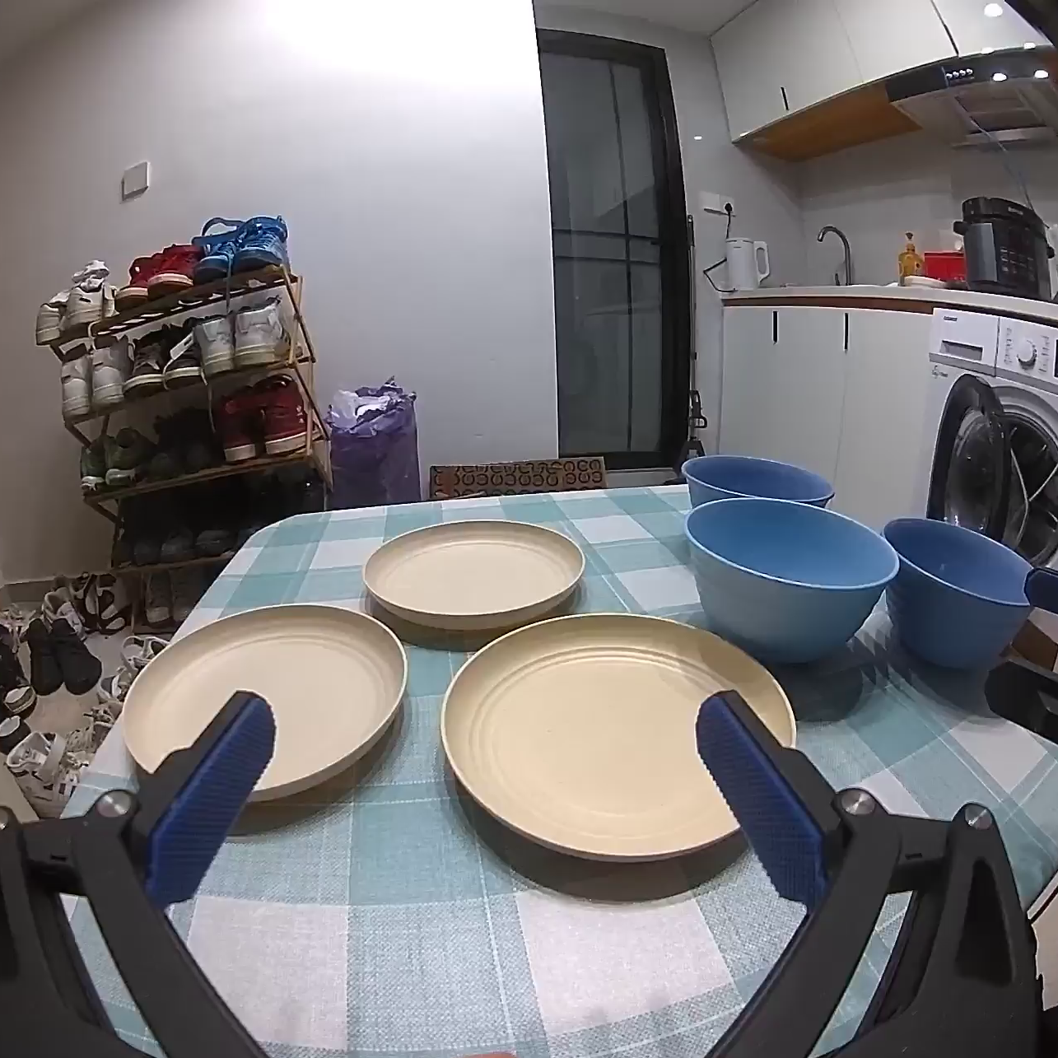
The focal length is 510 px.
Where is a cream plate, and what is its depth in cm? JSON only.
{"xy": [459, 574], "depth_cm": 48.2}
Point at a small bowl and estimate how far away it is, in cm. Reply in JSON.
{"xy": [789, 596], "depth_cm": 25.5}
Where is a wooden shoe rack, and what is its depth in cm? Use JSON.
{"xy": [108, 328], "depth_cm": 89.4}
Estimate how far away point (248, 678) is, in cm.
32.9
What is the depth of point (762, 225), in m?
1.741
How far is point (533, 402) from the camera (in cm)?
135.3
